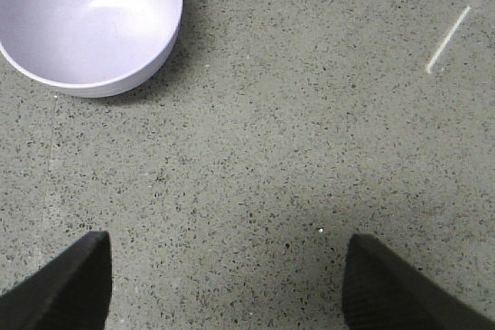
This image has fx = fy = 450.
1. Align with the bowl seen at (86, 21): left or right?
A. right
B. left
B
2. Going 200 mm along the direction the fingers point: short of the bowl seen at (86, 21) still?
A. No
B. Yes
B
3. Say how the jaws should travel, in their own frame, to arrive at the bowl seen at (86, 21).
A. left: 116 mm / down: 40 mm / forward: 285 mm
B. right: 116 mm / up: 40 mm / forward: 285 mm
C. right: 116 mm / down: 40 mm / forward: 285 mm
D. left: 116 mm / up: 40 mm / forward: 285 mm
D
